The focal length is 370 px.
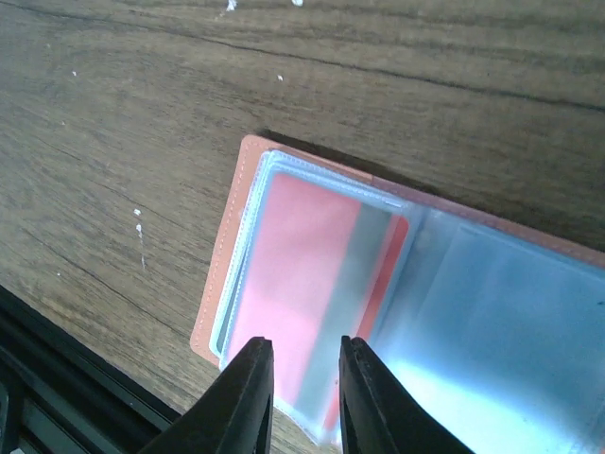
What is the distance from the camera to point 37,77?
0.225m

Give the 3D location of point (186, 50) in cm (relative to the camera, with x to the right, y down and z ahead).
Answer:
(-5.4, -8.3, 17.2)

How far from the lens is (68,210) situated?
0.716 feet

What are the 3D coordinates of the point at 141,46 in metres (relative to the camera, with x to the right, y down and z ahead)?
(-0.081, -0.091, 0.185)

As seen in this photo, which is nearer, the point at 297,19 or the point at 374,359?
the point at 374,359

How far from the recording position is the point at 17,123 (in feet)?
0.777

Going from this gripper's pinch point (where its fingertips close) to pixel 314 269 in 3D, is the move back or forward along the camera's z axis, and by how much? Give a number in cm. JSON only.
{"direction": "forward", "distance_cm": 4.3}

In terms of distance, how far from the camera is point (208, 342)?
174 mm

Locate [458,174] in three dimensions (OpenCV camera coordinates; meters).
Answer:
(0.053, -0.018, 0.124)

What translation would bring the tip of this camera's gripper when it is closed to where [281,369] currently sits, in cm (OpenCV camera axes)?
(-0.9, 2.3, 5.2)

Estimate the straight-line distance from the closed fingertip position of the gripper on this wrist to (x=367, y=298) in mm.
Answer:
41

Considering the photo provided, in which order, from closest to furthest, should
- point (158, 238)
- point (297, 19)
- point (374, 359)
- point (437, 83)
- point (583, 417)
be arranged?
point (374, 359), point (583, 417), point (437, 83), point (297, 19), point (158, 238)

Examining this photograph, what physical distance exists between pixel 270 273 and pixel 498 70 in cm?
10.6

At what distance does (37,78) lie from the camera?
22.5 centimetres

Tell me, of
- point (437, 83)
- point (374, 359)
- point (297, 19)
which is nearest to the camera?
point (374, 359)

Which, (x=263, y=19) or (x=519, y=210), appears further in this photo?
(x=263, y=19)

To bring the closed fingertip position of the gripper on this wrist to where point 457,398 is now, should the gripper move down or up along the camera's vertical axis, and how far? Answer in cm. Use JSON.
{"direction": "down", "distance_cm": 2.1}

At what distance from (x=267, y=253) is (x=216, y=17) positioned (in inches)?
4.28

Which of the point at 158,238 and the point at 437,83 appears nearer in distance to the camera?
the point at 437,83

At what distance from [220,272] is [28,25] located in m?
0.205

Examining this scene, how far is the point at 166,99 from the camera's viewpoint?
7.06 inches

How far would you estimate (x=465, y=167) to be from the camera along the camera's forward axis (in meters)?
0.122

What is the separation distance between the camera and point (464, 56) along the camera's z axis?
121mm

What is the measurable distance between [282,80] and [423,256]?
0.295 feet

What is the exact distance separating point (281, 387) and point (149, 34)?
0.581 feet

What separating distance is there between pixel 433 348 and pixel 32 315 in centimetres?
26.3

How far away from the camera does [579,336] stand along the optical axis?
0.103 metres
